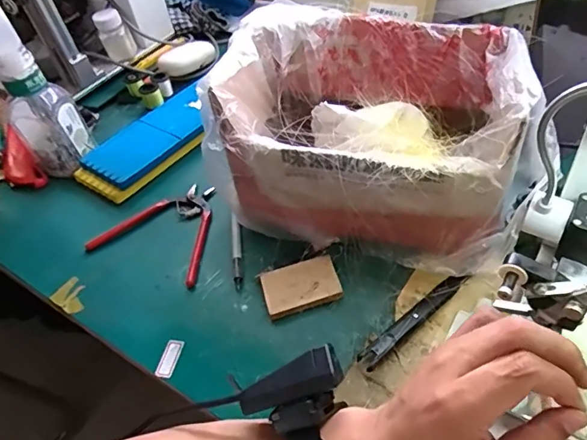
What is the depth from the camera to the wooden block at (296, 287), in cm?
46.9
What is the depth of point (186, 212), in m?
0.53
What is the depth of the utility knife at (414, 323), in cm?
44.6
